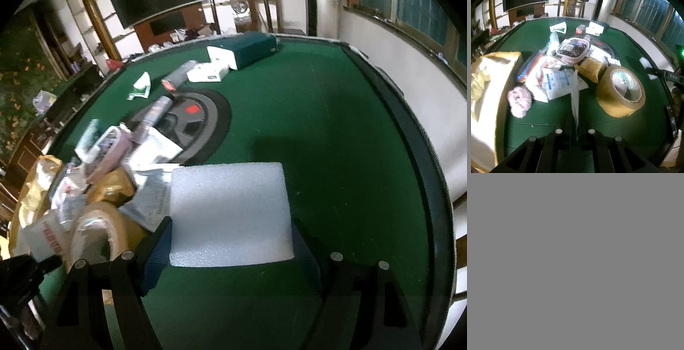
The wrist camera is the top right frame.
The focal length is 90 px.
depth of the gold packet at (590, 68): 190 mm
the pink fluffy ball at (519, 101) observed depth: 120 mm
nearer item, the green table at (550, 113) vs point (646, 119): the green table at (550, 113)
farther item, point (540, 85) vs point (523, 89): point (540, 85)
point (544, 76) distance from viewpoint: 162 mm
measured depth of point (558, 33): 334 mm
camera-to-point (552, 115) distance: 148 mm
